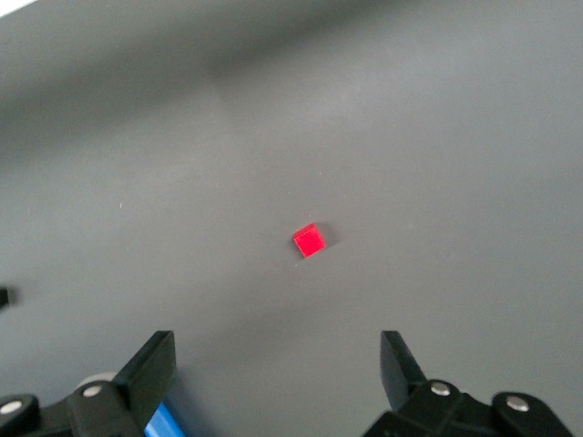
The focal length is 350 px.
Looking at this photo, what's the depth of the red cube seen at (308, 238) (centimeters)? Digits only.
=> 54.3
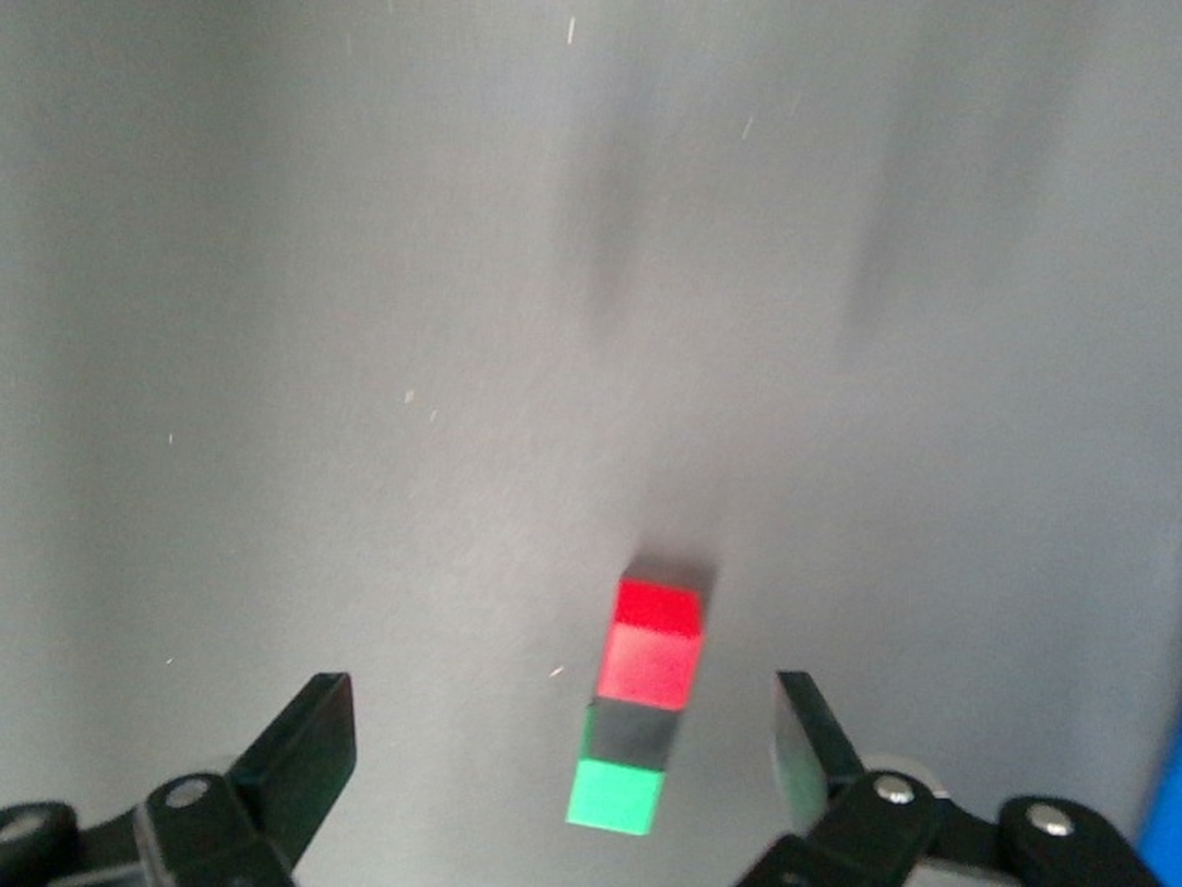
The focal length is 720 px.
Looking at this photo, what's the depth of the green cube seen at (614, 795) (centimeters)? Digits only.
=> 32.5
